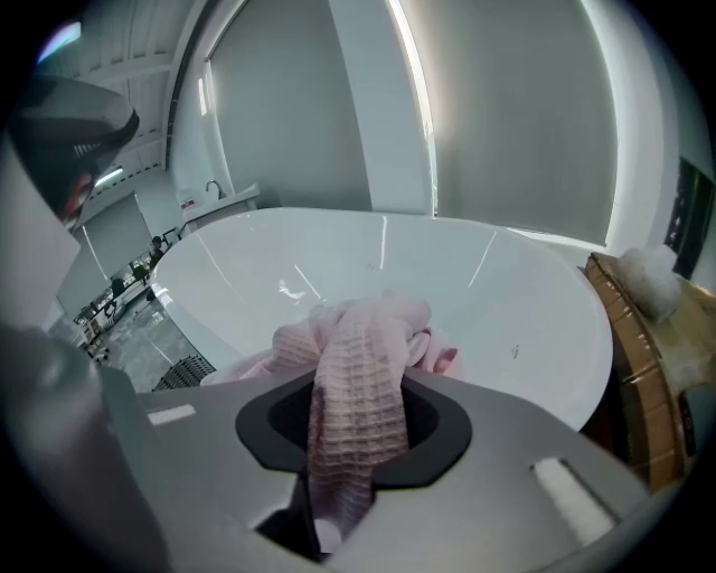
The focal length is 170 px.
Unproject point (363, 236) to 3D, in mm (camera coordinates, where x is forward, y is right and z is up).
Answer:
(656, 23, 172)

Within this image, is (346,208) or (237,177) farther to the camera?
(237,177)

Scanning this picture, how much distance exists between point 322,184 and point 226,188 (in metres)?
1.239

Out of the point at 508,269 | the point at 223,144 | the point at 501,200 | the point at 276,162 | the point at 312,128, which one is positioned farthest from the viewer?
the point at 223,144

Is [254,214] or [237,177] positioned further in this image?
[237,177]

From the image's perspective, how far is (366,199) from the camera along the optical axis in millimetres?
779

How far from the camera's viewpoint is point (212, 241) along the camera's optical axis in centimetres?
65.5

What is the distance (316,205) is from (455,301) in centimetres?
89.8

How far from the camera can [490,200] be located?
516 mm

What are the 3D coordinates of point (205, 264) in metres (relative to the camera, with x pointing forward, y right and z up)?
(0.598, -0.671, 0.069)

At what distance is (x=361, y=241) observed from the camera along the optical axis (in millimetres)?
666

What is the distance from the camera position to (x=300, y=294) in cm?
84.8

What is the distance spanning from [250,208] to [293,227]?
0.491 meters

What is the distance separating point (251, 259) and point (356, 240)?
54.3 centimetres

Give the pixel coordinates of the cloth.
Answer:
(358,382)

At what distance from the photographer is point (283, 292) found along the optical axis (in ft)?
2.791

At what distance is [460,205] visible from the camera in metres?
0.591

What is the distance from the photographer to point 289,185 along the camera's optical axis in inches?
38.26
